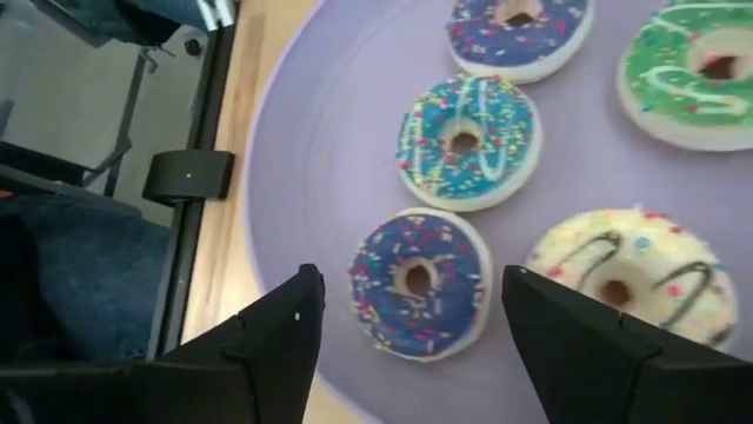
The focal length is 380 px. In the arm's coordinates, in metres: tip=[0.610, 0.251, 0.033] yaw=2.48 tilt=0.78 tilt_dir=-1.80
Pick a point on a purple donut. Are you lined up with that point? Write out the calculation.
Purple donut: pixel (420, 283)
Spot straight below the gripper: (426, 283)
Gap right in the picture ≈ -0.003 m
Gap up in the picture ≈ 0.000 m
Picture right, in the arm's axes = (cos(yaw), sin(yaw)) = (cos(2.48), sin(2.48)) = (-0.789, 0.614)
Picture up, in the arm's axes = (-sin(yaw), cos(yaw)) = (-0.614, -0.789)
Move = gap right × picture right + gap up × picture up = -0.003 × (-0.789, 0.614) + 0.000 × (-0.614, -0.789) = (0.002, -0.002) m
New position = tip + move = (0.610, 0.251) + (0.002, -0.002) = (0.612, 0.249) m
Length of the move = √(0.002² + (-0.002)²) = 0.003 m
Lined up (within 0.02 m)? 0.003 < 0.02, so yes
